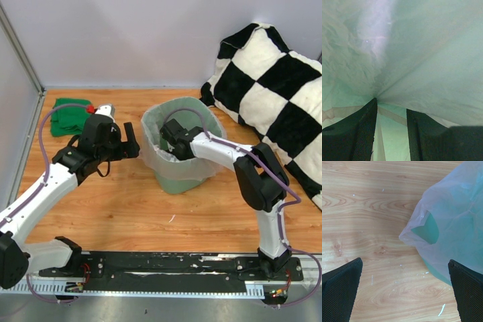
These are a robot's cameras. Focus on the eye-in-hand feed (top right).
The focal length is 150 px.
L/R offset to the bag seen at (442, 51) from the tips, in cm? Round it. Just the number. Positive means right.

+4

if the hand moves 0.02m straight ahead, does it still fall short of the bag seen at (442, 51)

No

